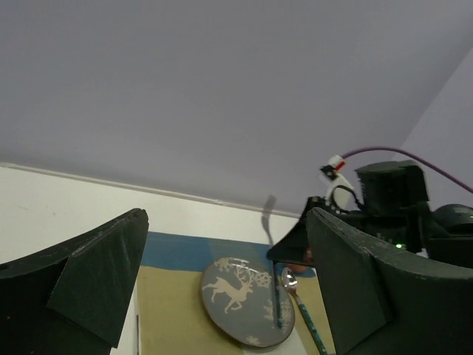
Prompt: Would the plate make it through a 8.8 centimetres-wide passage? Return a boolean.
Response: false

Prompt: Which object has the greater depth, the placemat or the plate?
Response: the plate

